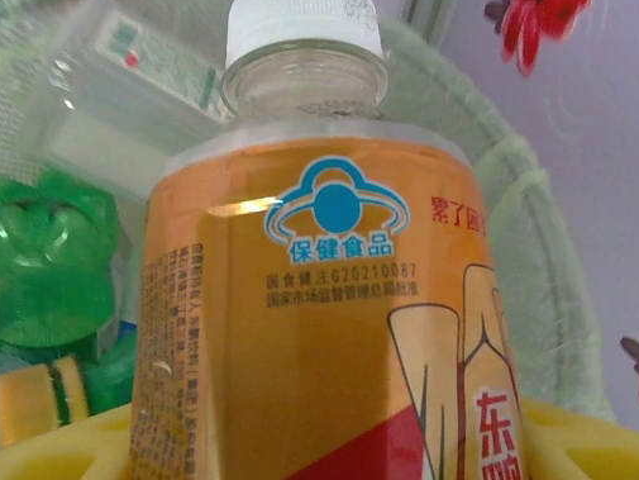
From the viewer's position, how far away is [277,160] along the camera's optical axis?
0.07 meters

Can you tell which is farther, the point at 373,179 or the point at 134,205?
the point at 134,205

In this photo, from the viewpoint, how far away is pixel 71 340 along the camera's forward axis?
24.3cm

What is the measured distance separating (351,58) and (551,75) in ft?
1.01

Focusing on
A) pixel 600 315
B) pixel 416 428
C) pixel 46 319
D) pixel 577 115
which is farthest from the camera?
pixel 600 315

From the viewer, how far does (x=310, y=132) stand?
6.7 centimetres

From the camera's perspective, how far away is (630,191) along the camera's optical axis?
0.30 metres

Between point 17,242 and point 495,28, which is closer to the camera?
point 17,242

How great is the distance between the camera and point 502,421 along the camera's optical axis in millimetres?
66

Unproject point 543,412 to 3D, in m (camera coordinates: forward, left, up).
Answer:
(0.081, -0.037, -0.028)

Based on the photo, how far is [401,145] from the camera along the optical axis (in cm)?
6.9

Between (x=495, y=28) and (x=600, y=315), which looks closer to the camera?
(x=600, y=315)

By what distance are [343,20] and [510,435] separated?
73 mm

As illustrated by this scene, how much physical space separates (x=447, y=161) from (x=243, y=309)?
0.04 metres

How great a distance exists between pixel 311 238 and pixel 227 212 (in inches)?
0.48

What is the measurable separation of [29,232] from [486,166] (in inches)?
7.50

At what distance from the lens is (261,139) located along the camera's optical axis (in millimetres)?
68

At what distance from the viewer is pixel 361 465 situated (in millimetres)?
57

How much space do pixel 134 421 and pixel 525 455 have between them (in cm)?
5.6

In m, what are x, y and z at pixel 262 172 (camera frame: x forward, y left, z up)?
(0.066, 0.008, 0.009)

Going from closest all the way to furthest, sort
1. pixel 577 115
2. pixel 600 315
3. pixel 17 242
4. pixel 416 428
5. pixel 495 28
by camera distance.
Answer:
pixel 416 428 → pixel 17 242 → pixel 577 115 → pixel 600 315 → pixel 495 28

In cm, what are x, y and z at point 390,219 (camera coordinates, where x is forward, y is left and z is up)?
(6.5, -0.9, 0.3)

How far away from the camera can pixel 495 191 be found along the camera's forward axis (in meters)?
0.17
